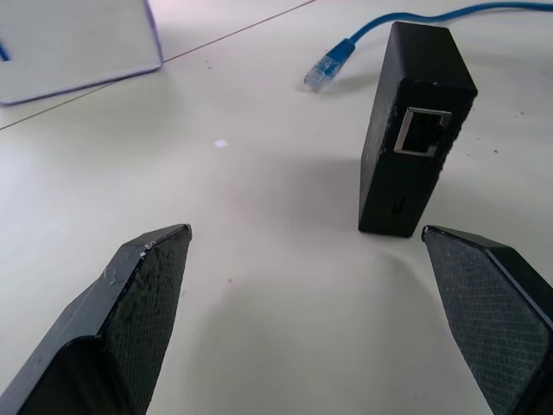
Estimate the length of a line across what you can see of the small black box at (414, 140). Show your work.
Real size ≈ 7.1 cm
Endpoints: (393, 235), (441, 27)
Size in pixels = √((441 − 393)² + (235 − 27)²) = 213 px
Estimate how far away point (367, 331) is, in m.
0.102
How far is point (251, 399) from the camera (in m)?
0.088
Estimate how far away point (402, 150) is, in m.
0.102
